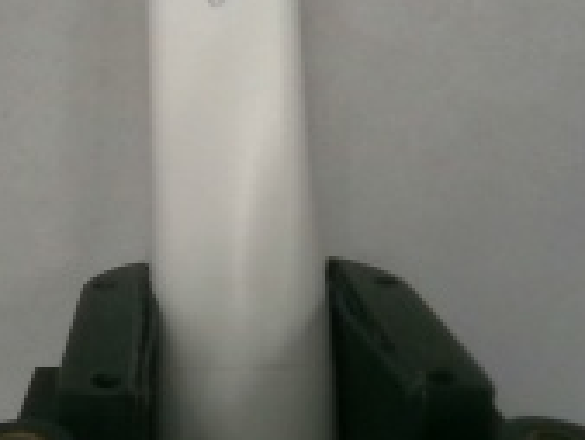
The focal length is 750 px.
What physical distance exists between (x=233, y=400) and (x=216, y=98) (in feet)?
0.11

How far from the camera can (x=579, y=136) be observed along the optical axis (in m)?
0.12

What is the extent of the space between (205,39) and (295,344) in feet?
0.12

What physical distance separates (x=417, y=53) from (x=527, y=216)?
1.17 inches

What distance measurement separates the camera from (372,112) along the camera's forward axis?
11.9 centimetres

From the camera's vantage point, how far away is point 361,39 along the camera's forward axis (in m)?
0.12

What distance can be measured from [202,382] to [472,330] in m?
0.05

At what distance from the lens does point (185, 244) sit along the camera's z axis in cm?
8.4

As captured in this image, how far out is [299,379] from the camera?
0.274 ft

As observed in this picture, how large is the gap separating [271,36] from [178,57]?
1.1cm

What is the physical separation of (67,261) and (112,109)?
2.4cm

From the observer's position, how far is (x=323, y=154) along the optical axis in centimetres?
11.8

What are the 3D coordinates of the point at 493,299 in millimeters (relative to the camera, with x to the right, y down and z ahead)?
(29, 12, 118)

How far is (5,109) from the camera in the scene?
11.1cm

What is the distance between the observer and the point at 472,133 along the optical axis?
0.12m

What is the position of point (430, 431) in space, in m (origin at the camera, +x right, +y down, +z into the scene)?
(0.012, 0.019, 0.070)

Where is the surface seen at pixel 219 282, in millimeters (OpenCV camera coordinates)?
(-8, 7, 82)

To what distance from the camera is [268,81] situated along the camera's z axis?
0.283ft
